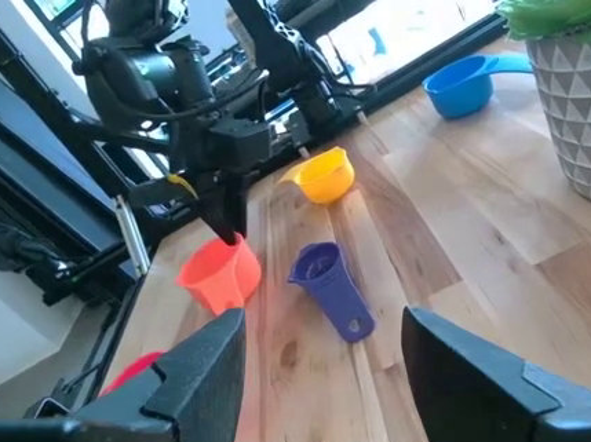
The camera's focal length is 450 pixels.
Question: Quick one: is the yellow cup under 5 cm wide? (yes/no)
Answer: no

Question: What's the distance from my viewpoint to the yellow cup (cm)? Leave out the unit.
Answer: 58.0

